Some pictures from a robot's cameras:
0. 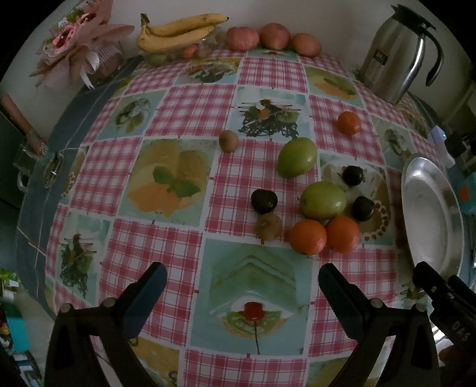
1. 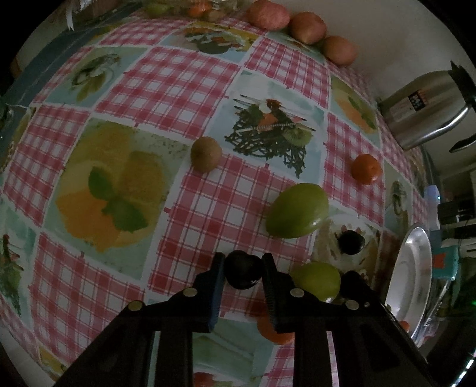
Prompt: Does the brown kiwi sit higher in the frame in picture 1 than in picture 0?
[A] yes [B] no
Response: [A]

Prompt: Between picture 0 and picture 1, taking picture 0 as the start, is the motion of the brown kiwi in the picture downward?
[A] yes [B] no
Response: [B]

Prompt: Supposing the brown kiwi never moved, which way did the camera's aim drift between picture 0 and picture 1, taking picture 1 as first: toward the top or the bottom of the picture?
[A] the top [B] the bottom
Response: [A]

